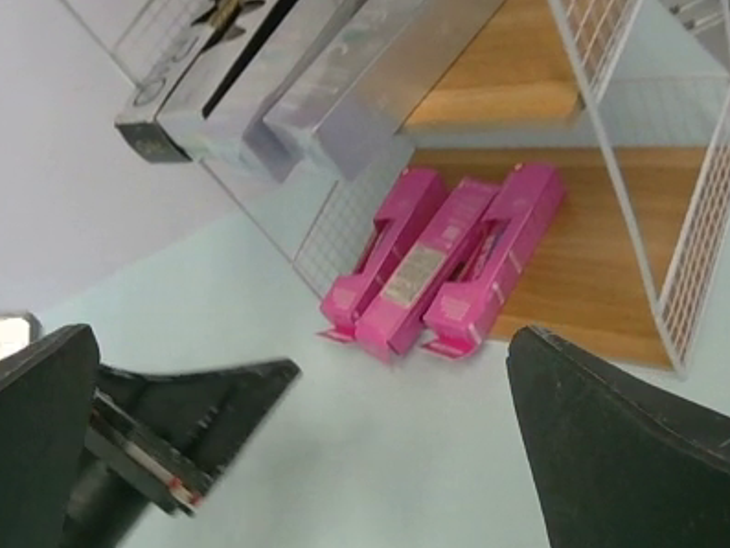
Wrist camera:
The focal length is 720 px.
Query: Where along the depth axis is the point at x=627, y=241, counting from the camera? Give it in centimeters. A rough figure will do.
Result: 54cm, roughly.
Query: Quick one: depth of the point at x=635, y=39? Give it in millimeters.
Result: 675mm, roughly.
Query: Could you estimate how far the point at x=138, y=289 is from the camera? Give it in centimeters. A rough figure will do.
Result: It's roughly 84cm from the lens.
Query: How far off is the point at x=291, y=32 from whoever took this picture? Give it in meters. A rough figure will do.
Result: Close to 0.40m.
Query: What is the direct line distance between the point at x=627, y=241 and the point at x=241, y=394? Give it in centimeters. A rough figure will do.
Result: Close to 32cm.
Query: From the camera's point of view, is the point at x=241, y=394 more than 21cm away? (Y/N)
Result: Y
